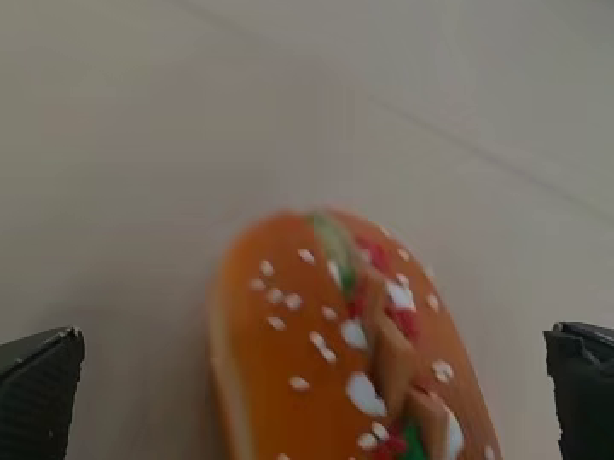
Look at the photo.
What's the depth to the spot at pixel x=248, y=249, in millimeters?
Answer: about 135 millimeters
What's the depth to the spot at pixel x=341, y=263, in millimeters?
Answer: about 133 millimeters
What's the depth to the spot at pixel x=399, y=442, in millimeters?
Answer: about 112 millimeters
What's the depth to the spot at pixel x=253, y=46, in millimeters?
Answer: about 226 millimeters
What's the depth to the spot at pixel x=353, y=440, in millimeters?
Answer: about 112 millimeters
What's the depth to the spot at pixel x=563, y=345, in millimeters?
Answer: about 95 millimeters
